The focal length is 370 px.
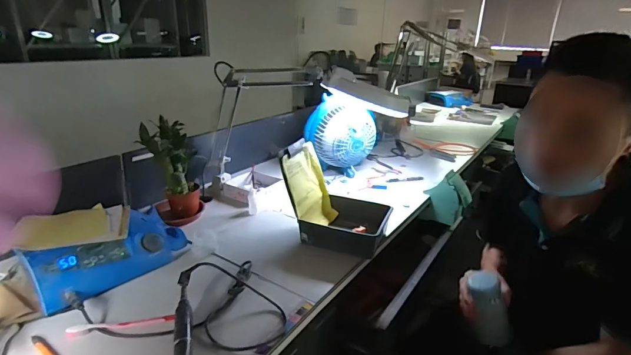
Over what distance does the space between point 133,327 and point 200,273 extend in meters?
0.130

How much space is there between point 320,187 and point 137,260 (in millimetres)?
410

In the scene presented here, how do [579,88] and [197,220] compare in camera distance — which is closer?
[579,88]

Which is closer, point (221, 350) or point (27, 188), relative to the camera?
point (221, 350)

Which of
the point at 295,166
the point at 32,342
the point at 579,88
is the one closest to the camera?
the point at 32,342

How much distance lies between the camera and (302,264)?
729mm

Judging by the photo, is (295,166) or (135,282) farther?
(295,166)

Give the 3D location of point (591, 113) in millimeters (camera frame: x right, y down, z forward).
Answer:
(422, -98, 566)

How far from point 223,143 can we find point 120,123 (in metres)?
1.076

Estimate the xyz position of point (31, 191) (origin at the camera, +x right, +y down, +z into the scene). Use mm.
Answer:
(-562, 29, 733)

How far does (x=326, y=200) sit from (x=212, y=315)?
392mm

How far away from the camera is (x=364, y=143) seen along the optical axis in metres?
1.116

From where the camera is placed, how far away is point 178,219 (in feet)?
2.686

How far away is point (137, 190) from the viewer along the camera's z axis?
88.5 cm

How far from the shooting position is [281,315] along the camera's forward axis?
0.588 metres

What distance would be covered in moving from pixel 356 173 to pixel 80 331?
32.66 inches

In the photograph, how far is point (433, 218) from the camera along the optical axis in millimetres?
1065

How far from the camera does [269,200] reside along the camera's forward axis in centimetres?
95.3

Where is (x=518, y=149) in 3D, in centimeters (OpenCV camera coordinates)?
(35.7, -4.9, 65.1)

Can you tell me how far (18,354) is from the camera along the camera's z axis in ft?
1.630

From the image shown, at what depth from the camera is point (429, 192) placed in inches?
41.27

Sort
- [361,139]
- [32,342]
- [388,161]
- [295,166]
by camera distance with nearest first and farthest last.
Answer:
[32,342] → [295,166] → [361,139] → [388,161]

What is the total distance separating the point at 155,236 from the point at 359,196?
1.746ft
